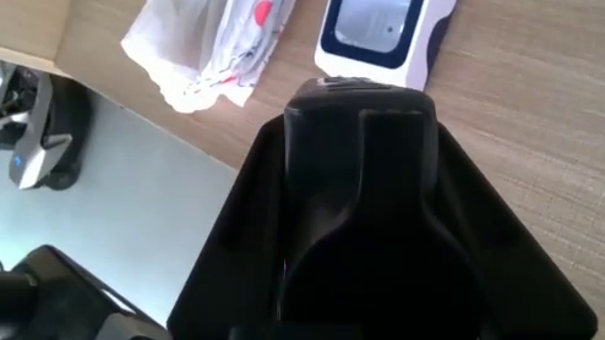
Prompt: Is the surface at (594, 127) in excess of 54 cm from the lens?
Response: nope

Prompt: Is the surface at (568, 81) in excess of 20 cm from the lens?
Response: yep

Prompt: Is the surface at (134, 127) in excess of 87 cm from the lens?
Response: yep

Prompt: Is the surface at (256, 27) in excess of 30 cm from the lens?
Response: yep

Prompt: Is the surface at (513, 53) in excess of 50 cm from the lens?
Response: nope

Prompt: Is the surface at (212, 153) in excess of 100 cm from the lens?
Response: nope

